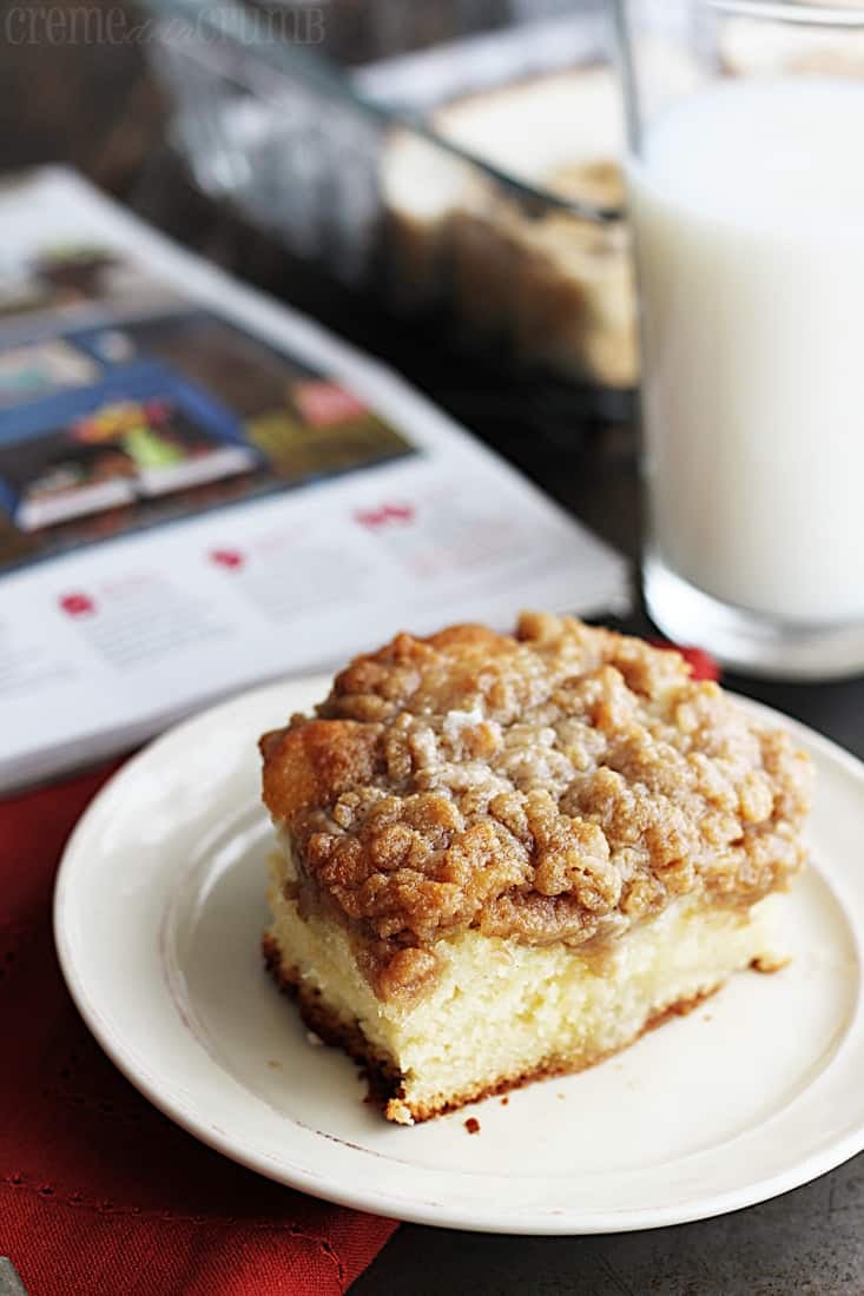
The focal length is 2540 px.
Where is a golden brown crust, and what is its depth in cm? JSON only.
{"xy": [527, 792], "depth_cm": 41.5}
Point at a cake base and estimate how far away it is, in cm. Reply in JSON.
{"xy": [508, 997], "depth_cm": 41.2}
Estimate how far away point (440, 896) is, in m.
0.396
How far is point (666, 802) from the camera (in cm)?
41.6
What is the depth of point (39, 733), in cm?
50.5
